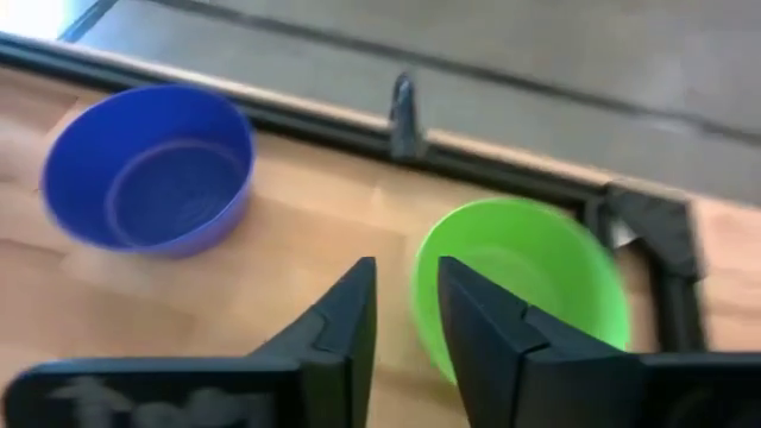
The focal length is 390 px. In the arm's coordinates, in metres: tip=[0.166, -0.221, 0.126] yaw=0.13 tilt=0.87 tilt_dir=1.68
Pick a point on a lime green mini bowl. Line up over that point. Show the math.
Lime green mini bowl: pixel (511, 237)
Going straight down, the gripper lands at: (391, 356)
Error right in the picture ≈ 0.080 m
Error up in the picture ≈ 0.074 m
Picture right, in the arm's axes = (cos(yaw), sin(yaw)) = (cos(0.13), sin(0.13)) = (0.992, 0.130)
Picture up, in the arm's axes = (-sin(yaw), cos(yaw)) = (-0.130, 0.992)
Move = error right × picture right + error up × picture up = 0.080 × (0.992, 0.130) + 0.074 × (-0.130, 0.992) = (0.070, 0.084) m
New position = tip + move = (0.166, -0.221) + (0.070, 0.084) = (0.236, -0.137) m
Distance to move = √(0.070² + 0.084²) = 0.109 m
Lined up to begin with (within 0.02 m)? 0.109 ≥ 0.02, so no
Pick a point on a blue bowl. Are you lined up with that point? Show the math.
Blue bowl: pixel (149, 167)
Going straight down, the gripper lands at: (391, 356)
Error right in the picture ≈ -0.172 m
Error up in the picture ≈ 0.124 m
Picture right, in the arm's axes = (cos(yaw), sin(yaw)) = (cos(0.13), sin(0.13)) = (0.992, 0.130)
Picture up, in the arm's axes = (-sin(yaw), cos(yaw)) = (-0.130, 0.992)
Move = error right × picture right + error up × picture up = -0.172 × (0.992, 0.130) + 0.124 × (-0.130, 0.992) = (-0.187, 0.101) m
New position = tip + move = (0.166, -0.221) + (-0.187, 0.101) = (-0.021, -0.120) m
Distance to move = √((-0.187)² + 0.101²) = 0.213 m
Lined up (within 0.02 m)? 0.213 ≥ 0.02, so no
